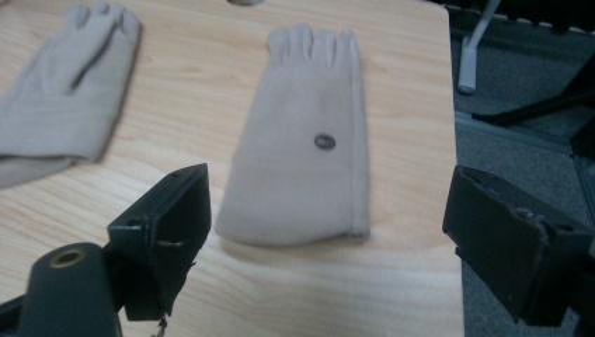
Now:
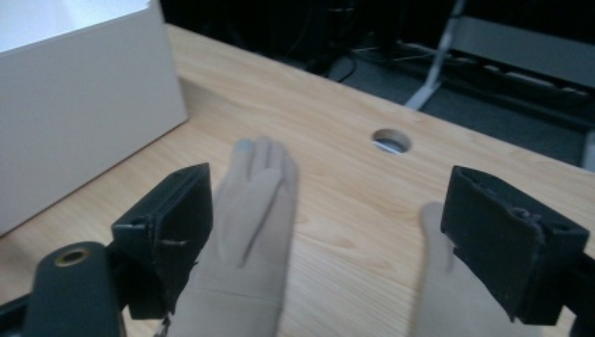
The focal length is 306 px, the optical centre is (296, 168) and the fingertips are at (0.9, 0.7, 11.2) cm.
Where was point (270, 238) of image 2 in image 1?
[105, 70]
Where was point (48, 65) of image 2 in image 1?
out of view
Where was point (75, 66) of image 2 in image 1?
out of view
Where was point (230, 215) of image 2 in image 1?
[57, 57]
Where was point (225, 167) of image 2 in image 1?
[53, 32]
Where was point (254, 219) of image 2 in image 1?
[84, 56]
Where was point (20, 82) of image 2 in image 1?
out of view
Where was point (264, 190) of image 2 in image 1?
[96, 32]
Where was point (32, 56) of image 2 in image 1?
out of view
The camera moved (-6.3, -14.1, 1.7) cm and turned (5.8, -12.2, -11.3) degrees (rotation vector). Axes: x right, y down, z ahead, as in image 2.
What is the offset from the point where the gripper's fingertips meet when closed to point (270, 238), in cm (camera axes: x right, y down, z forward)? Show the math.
In image 1: (105, 70)
Lens distortion: small
Corrected for the turn = (105, 70) rotated by (-5.8, 12.2, 11.3) degrees = (206, 85)
Disparity in y = 85 - 238 = -153 px
Pixels from centre = 85 - 168 = -83 px
Depth = (focal length * move down - pixels from centre * move ahead) / disparity = (306 * (-14.1) - (-83) * 1.7) / (-153) = (-4314.6 - (-141.1)) / (-153) = -4173.5 / (-153) = 27.3 cm
Right of the camera = (x - centre x) * depth / focal length = (270 - 296) * 27.3 / 306 = -2.3 cm
Down from the camera = (y - centre y) * depth / focal length = (238 - 168) * 27.3 / 306 = 6.2 cm
Offset = (right, down, depth) - fingertips = (-2.3, 6.2, 27.3) - (0.9, 0.7, 11.2) = (-3.2, 5.5, 16.1) cm
Between the fingers? no
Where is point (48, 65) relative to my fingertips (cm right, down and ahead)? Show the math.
In image 1: out of view, so can't triangulate
Estimated depth ~ 24.5 cm
Right of the camera ~ -20.1 cm
Down from the camera ~ -8.3 cm
Offset = (right, down, depth) - fingertips = (-20.1, -8.3, 24.5) - (0.9, 0.7, 11.2) = (-21.0, -9.0, 13.3) cm
Between the fingers? no
